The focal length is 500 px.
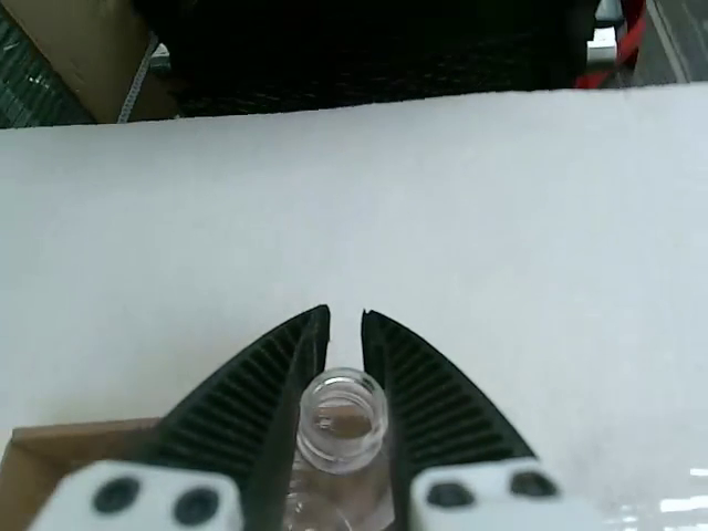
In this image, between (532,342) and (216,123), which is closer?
(532,342)

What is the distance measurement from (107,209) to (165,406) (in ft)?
0.49

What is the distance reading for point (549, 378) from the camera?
23.0 centimetres

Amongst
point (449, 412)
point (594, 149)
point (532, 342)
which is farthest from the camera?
point (594, 149)

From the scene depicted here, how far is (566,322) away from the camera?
0.24m

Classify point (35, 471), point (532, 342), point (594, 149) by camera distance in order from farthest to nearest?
point (594, 149) > point (532, 342) > point (35, 471)

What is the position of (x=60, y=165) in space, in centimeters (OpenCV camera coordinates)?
(-21.5, -7.1, 35.3)

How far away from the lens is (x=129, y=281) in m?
0.29

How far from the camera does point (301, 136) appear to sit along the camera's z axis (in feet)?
1.11

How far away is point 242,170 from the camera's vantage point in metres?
0.33

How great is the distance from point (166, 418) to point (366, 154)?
0.832 feet

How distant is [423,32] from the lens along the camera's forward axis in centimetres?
44.5

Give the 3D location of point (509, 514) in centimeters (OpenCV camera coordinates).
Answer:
(2.1, 3.6, 7.3)

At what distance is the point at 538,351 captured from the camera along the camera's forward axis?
237mm

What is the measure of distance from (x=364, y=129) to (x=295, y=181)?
0.196ft

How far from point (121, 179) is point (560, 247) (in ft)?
0.92

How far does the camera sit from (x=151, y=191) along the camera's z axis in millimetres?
327

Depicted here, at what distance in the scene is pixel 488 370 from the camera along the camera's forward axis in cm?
23.5

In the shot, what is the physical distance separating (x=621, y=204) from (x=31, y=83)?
1.00 meters

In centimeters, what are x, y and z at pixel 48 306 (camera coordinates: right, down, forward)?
(-18.2, 2.3, 28.7)

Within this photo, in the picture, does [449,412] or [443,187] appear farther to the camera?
[443,187]

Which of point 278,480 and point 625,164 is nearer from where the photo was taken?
point 278,480

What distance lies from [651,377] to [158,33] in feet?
1.65
